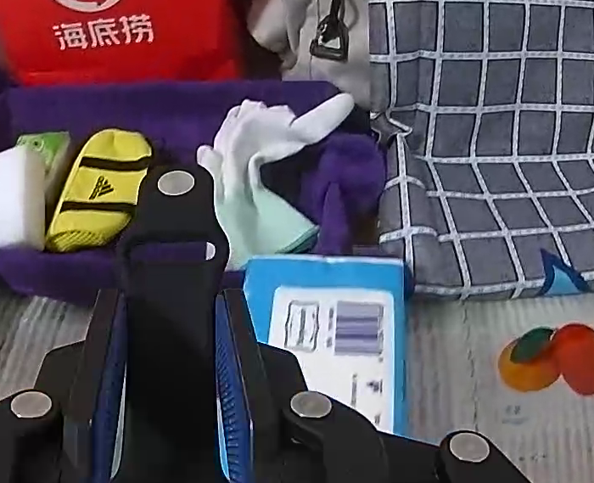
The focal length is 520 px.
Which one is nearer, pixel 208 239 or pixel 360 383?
pixel 208 239

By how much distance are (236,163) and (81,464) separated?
12.39 inches

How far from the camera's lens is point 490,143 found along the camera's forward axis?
0.405 m

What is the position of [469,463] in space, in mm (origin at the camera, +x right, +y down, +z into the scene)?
(29, 35, 74)

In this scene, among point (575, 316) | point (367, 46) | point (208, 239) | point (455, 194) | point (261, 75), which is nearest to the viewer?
point (208, 239)

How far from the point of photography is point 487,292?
12.74 inches

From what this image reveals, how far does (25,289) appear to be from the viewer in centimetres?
32.7

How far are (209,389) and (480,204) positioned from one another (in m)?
0.308

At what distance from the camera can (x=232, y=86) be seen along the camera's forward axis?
1.460 feet

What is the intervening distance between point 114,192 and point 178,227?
269mm

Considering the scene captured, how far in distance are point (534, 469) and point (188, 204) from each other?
10.34 inches

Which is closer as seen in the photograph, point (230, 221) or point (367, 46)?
point (230, 221)

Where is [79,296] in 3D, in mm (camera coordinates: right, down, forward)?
(-143, 39, 326)

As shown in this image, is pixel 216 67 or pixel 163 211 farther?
pixel 216 67

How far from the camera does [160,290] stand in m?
0.120

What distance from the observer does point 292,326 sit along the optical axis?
266 millimetres

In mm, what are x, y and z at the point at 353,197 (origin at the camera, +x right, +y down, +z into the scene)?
(40, -30, 364)

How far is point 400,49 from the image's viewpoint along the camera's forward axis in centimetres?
35.3

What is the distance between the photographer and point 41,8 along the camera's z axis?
0.389 m

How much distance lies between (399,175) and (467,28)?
4.74 inches

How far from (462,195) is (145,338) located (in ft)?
1.026

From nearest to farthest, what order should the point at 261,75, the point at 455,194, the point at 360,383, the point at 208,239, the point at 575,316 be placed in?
the point at 208,239, the point at 360,383, the point at 575,316, the point at 455,194, the point at 261,75

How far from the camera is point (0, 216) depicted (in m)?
0.335
